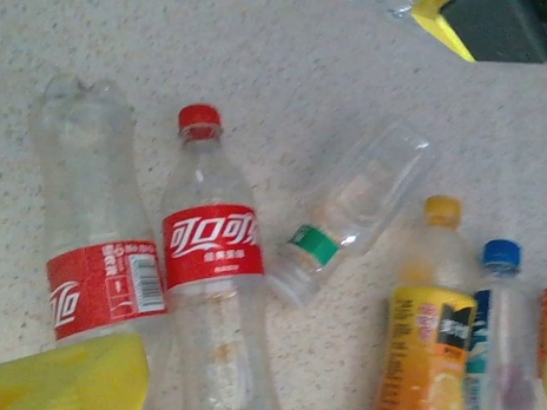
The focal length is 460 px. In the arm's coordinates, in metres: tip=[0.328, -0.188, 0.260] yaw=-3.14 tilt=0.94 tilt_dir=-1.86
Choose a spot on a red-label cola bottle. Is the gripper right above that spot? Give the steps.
Red-label cola bottle: pixel (210, 301)
Going straight down, the gripper lands at: (218, 381)
Offset right in the picture ≈ -0.011 m
Offset up in the picture ≈ 0.044 m
Picture right, in the arm's axes = (cos(yaw), sin(yaw)) = (cos(-3.14), sin(-3.14)) = (-1.000, -0.002)
Picture up, in the arm's axes = (-sin(yaw), cos(yaw)) = (0.002, -1.000)
Move = offset right × picture right + offset up × picture up = -0.011 × (-1.000, -0.002) + 0.044 × (0.002, -1.000) = (0.011, -0.044) m
Goal = tip + move = (0.328, -0.188) + (0.011, -0.044) = (0.339, -0.232) m
Length of the move = √(0.011² + (-0.044)²) = 0.045 m
Lined up (within 0.02 m)? 0.045 ≥ 0.02, so no
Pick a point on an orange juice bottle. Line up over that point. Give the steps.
Orange juice bottle: pixel (432, 348)
Going straight down, the gripper lands at: (218, 381)
Offset right in the picture ≈ 0.135 m
Offset up in the picture ≈ 0.023 m
Picture right, in the arm's axes = (cos(yaw), sin(yaw)) = (cos(-3.14), sin(-3.14)) = (-1.000, -0.002)
Picture up, in the arm's axes = (-sin(yaw), cos(yaw)) = (0.002, -1.000)
Move = offset right × picture right + offset up × picture up = 0.135 × (-1.000, -0.002) + 0.023 × (0.002, -1.000) = (-0.135, -0.023) m
Goal = tip + move = (0.328, -0.188) + (-0.135, -0.023) = (0.193, -0.211) m
Length of the move = √((-0.135)² + (-0.023)²) = 0.137 m
Lined up already (within 0.02 m)? 0.137 ≥ 0.02, so no
